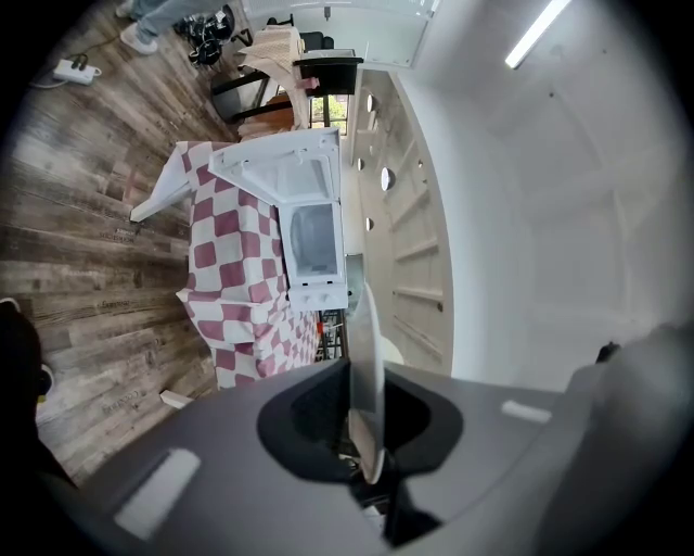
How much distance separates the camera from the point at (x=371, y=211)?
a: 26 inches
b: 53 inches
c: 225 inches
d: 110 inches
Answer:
c
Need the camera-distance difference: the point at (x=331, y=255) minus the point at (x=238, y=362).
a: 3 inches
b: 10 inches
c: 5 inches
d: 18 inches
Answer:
b
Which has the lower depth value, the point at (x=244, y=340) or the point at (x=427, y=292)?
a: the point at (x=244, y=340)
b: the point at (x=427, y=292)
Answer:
a
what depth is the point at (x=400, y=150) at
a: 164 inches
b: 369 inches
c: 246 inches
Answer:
a
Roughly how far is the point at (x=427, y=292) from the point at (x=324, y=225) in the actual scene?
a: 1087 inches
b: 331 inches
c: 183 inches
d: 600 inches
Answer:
c
